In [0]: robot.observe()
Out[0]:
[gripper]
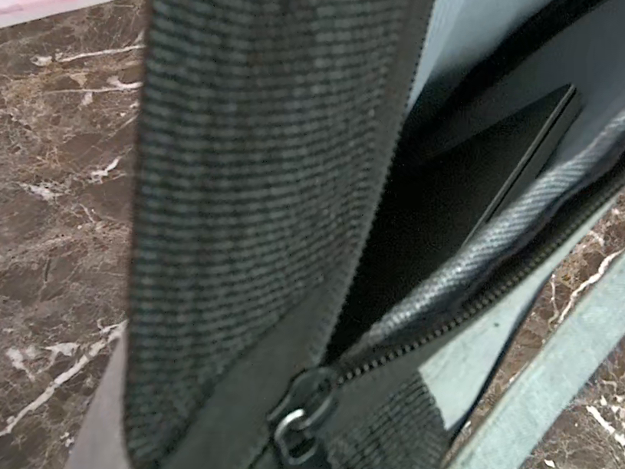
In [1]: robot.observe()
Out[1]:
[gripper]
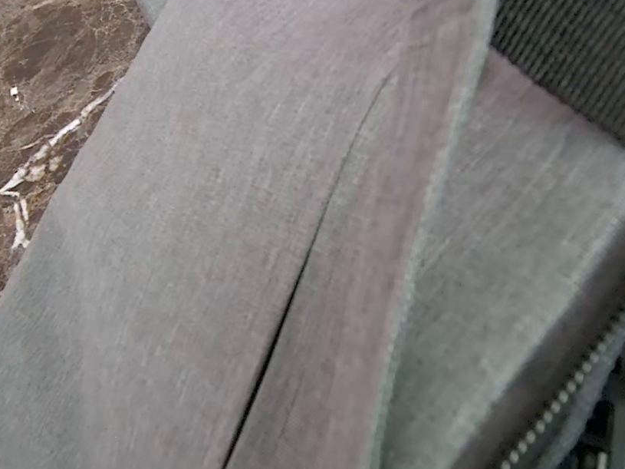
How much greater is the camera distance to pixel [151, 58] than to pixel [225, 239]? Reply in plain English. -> 3.2 in.
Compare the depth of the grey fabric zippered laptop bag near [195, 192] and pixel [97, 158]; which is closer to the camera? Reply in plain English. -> The grey fabric zippered laptop bag near [195, 192] sits closer.
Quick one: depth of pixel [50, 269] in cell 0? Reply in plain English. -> 15.8 in from the camera.
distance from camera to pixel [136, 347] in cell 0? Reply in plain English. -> It's about 2.4 in away.
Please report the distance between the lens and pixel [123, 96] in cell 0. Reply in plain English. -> 19.0 in.
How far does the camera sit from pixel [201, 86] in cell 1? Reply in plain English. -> That's 8.4 in.
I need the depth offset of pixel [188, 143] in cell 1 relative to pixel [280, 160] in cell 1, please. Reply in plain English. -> It's 1.5 in farther away.
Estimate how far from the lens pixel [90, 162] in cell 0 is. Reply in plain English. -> 17.6 in, roughly.
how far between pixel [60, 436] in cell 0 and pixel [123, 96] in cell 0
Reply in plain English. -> Looks like 10.8 in.
